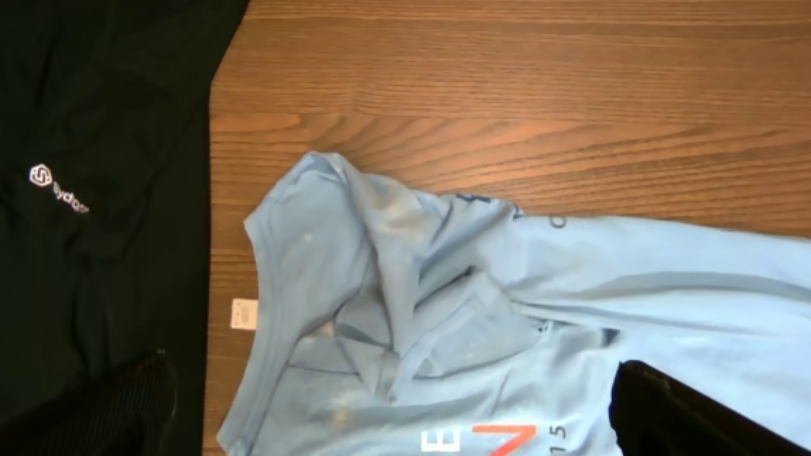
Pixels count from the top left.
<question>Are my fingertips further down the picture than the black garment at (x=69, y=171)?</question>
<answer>Yes.</answer>
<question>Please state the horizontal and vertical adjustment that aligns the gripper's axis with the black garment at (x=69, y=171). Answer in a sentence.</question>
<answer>To center the black garment at (x=69, y=171) on the tool axis, the gripper moves 27.9 cm to the left and 6.6 cm down.</answer>
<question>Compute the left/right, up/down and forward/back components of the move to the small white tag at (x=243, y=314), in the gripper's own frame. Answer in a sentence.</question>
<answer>Shift 13.5 cm to the left, 18.6 cm down and 25.4 cm forward.</answer>
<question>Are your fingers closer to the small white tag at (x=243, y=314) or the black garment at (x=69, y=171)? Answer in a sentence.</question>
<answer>The small white tag is nearest.</answer>
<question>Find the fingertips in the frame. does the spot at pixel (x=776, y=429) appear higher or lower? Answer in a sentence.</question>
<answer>The spot at pixel (x=776, y=429) is lower in the frame.</answer>
